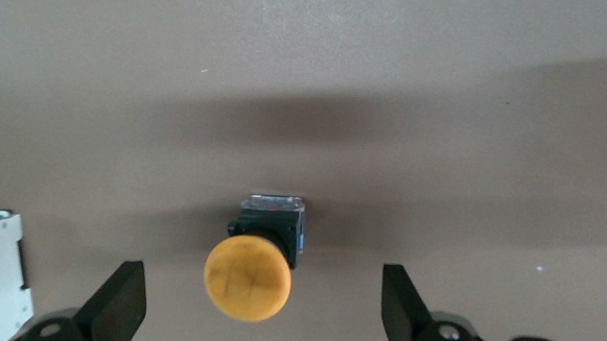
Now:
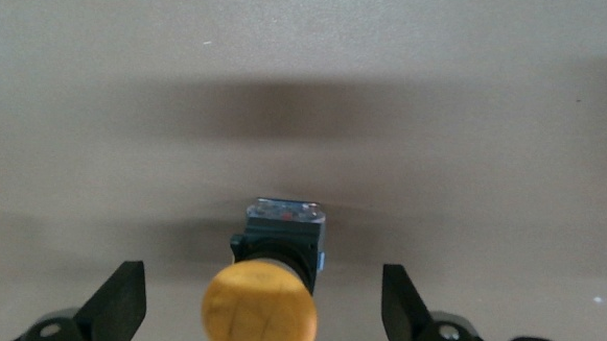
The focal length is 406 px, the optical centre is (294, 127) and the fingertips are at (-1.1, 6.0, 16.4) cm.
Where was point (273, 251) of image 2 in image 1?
[260, 231]
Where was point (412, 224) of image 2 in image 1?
[378, 211]
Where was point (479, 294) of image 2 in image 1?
[438, 268]
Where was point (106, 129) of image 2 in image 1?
[125, 143]
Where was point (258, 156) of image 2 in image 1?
[251, 160]
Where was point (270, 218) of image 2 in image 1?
[259, 209]
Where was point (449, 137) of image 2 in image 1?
[405, 137]
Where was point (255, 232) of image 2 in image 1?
[247, 219]
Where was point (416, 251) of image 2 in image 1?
[383, 234]
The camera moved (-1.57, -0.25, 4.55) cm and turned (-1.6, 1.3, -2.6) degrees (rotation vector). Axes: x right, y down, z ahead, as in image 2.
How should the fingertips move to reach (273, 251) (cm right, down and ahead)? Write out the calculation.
In image 1: (260, 231)
Lens distortion: small
Without the rotation = (260, 231) rotated by (1.6, -1.3, 2.6) degrees = (247, 217)
Disparity in y = 217 - 251 = -34 px
Pixels from centre = 217 - 127 = 90 px
Depth = (focal length · move down - pixels from centre · move ahead) / disparity = (406 · (-0.25) - 90 · 4.55) / (-34) = (-101.5 - 409.5) / (-34) = -511 / (-34) = 15.0 cm
Right of the camera = (x - centre x) · depth / focal length = (273 - 294) · 15.0 / 406 = -0.8 cm
Down from the camera = (y - centre y) · depth / focal length = (251 - 127) · 15.0 / 406 = 4.6 cm
From the fingertips = (right, down, depth) - fingertips = (-0.8, 4.6, 15.0) - (-1.1, 6.0, 16.4) = (0.3, -1.4, -1.4) cm
Between the fingers? maybe
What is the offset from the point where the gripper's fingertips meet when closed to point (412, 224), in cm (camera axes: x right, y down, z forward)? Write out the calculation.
In image 1: (378, 211)
Lens distortion: small
Without the rotation = (378, 211) rotated by (1.6, -1.3, 2.6) degrees = (364, 202)
Disparity in x = 364 - 412 = -48 px
Pixels from centre = 364 - 294 = 70 px
Depth = (focal length · move right - pixels from centre · move ahead) / disparity = (406 · (-1.57) - 70 · 4.55) / (-48) = (-637.42 - 318.5) / (-48) = -955.92 / (-48) = 19.9 cm
Right of the camera = (x - centre x) · depth / focal length = (412 - 294) · 19.9 / 406 = 5.8 cm
Down from the camera = (y - centre y) · depth / focal length = (224 - 127) · 19.9 / 406 = 4.8 cm
From the fingertips = (right, down, depth) - fingertips = (5.8, 4.8, 19.9) - (-1.1, 6.0, 16.4) = (6.9, -1.2, 3.5) cm
Between the fingers? no
